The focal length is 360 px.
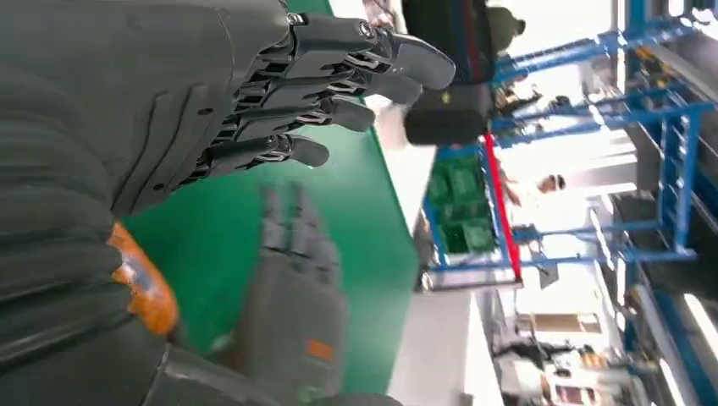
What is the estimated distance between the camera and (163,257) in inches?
12.70

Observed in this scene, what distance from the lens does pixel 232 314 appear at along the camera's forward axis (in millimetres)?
385
